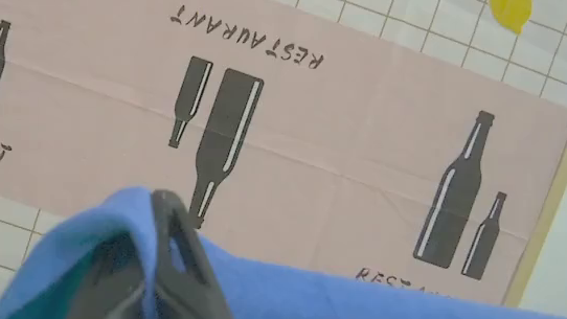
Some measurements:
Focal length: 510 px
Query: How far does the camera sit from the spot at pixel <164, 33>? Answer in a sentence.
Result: The range from the camera to the spot at pixel <164, 33> is 57.3 cm.
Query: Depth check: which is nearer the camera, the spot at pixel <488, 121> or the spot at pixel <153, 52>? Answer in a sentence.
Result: Of the spot at pixel <153, 52> and the spot at pixel <488, 121>, the one nearer the lens is the spot at pixel <153, 52>.
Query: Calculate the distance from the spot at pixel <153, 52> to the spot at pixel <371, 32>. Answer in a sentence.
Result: The straight-line distance between the spot at pixel <153, 52> and the spot at pixel <371, 32> is 24.5 cm.
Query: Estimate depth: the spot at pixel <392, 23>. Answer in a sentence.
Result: Along the camera's viewing axis, the spot at pixel <392, 23> is 63.2 cm out.
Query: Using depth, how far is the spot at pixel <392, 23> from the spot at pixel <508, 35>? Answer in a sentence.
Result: distance from the spot at pixel <392, 23> to the spot at pixel <508, 35> is roughly 13.2 cm
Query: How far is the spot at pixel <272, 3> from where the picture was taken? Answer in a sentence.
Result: The spot at pixel <272, 3> lies at roughly 59.8 cm from the camera.
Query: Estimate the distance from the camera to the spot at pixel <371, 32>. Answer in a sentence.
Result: Looking through the camera, the spot at pixel <371, 32> is about 62.7 cm away.
